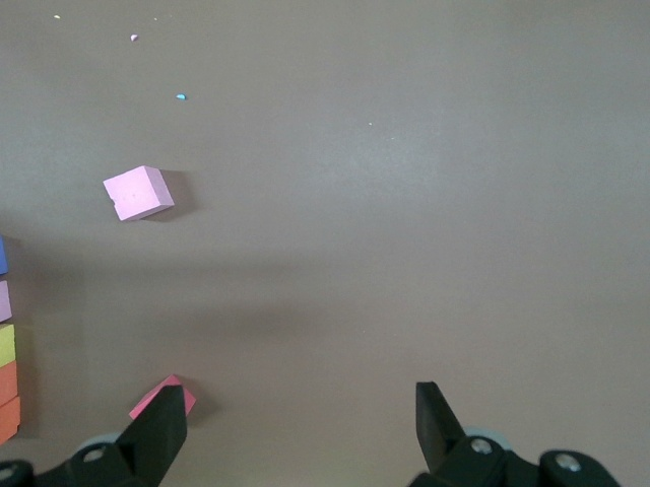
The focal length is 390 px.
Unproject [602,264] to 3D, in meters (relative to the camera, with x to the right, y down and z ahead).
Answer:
(0.448, 0.031, 0.633)

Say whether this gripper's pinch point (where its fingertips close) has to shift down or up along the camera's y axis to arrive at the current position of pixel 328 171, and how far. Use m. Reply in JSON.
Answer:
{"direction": "up", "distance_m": 0.173}

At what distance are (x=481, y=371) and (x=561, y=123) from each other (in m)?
0.417

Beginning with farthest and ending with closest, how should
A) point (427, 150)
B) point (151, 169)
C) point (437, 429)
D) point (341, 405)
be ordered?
point (341, 405)
point (427, 150)
point (151, 169)
point (437, 429)

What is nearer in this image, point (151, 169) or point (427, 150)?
point (151, 169)

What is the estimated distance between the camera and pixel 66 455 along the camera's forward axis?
648 millimetres

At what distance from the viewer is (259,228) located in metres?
0.614

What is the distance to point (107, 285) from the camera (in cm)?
61.8

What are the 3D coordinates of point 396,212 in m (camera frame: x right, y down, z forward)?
(0.108, -0.051, 0.616)

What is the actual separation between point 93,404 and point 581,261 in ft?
2.723

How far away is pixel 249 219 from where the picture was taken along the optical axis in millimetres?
612

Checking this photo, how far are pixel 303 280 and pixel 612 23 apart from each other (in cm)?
61.3

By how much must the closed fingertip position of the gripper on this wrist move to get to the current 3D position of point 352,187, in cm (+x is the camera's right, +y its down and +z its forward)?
(5.0, -15.0, 44.6)

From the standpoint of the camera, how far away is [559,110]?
1.980 feet

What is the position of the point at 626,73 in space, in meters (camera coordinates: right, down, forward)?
(0.460, -0.264, 0.599)

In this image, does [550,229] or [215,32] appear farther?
[550,229]

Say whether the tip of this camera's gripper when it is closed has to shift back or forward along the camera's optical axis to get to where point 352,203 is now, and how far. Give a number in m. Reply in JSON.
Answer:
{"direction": "forward", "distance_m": 0.449}

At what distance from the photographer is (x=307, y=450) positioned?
658mm

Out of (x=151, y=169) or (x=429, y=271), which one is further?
(x=429, y=271)

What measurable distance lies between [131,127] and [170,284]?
0.813 feet

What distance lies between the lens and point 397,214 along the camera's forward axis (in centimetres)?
61.6

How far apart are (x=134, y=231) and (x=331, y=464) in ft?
1.646

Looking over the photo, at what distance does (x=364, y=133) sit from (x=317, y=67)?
0.120 m

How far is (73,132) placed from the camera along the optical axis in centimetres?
59.0

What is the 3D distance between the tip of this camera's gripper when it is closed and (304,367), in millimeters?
499

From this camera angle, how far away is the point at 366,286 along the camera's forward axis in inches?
24.73

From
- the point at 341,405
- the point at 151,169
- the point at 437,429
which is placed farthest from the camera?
the point at 341,405
